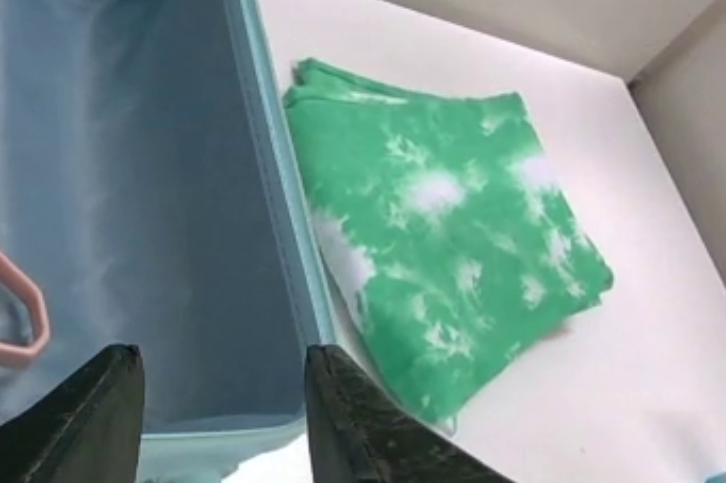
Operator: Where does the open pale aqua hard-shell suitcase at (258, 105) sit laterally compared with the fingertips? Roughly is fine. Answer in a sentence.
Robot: The TCP must translate sideways to align with the open pale aqua hard-shell suitcase at (258, 105), by 1 centimeter right.
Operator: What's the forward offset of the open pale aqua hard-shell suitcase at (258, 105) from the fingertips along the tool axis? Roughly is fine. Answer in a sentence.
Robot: Measured along the approach axis, the fingertips are short of the open pale aqua hard-shell suitcase at (258, 105) by 28 centimeters.
